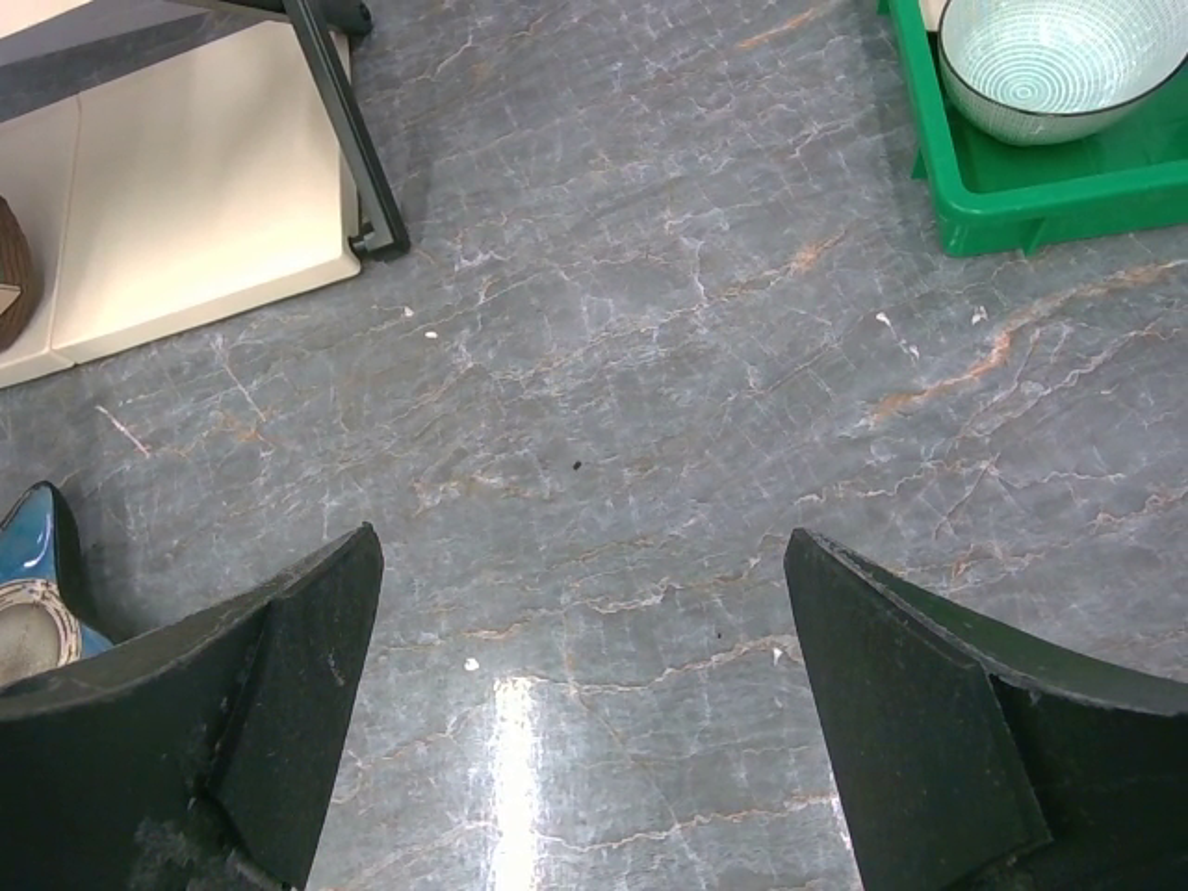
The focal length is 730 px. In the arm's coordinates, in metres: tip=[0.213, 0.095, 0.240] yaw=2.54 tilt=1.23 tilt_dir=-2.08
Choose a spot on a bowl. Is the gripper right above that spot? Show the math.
Bowl: pixel (1042, 73)
Going straight down, the gripper lands at: (704, 642)
Gap right in the image: about 0.205 m
Gap up in the image: about 0.291 m
Image right, in the arm's axes = (cos(yaw), sin(yaw)) = (cos(2.54), sin(2.54)) = (-0.824, 0.566)
Image up, in the arm's axes = (-sin(yaw), cos(yaw)) = (-0.566, -0.824)
Move = gap right * image right + gap up * image up = 0.205 * (-0.824, 0.566) + 0.291 * (-0.566, -0.824) = (-0.334, -0.124) m
New position = tip + move = (0.213, 0.095) + (-0.334, -0.124) = (-0.121, -0.029) m
Distance to move = sqrt((-0.334)^2 + (-0.124)^2) = 0.356 m
Lined up (within 0.02 m)? 0.356 >= 0.02, so no
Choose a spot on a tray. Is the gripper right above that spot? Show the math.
Tray: pixel (1005, 195)
Going straight down, the gripper lands at: (704, 642)
Gap right in the image: about 0.157 m
Gap up in the image: about 0.189 m
Image right, in the arm's axes = (cos(yaw), sin(yaw)) = (cos(2.54), sin(2.54)) = (-0.824, 0.566)
Image up, in the arm's axes = (-sin(yaw), cos(yaw)) = (-0.566, -0.824)
Move = gap right * image right + gap up * image up = 0.157 * (-0.824, 0.566) + 0.189 * (-0.566, -0.824) = (-0.236, -0.067) m
New position = tip + move = (0.213, 0.095) + (-0.236, -0.067) = (-0.023, 0.028) m
Distance to move = sqrt((-0.236)^2 + (-0.067)^2) = 0.245 m
Lined up (within 0.02 m)? 0.245 >= 0.02, so no
